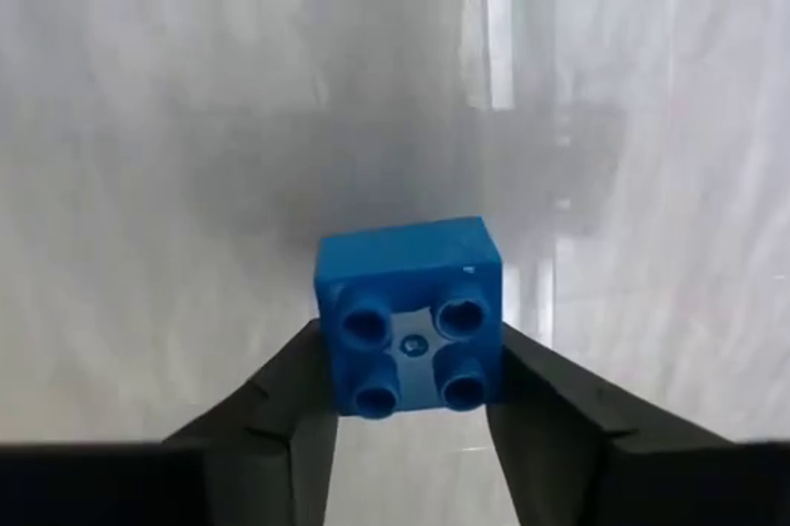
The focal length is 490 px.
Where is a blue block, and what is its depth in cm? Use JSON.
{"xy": [407, 280], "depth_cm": 8.1}
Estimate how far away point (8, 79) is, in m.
0.104
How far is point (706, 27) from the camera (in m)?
0.095
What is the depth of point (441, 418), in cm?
14.0
